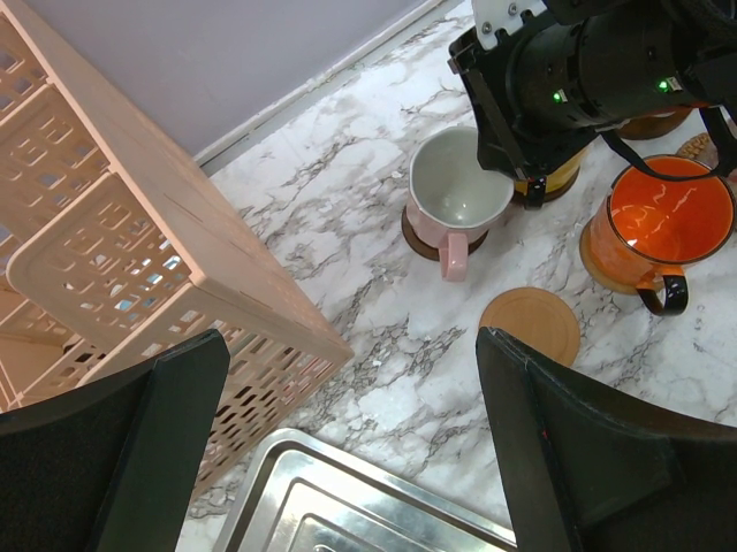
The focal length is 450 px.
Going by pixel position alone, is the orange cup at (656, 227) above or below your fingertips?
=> above
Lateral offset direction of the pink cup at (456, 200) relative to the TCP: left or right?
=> right
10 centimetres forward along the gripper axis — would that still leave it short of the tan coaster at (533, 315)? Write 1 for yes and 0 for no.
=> 1
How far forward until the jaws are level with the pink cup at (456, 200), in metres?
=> 0.220 metres
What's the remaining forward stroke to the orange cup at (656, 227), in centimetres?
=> 21.8 centimetres
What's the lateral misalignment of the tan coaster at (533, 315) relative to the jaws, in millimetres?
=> 159 millimetres to the right
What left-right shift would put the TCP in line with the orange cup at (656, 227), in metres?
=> 0.269 metres to the right
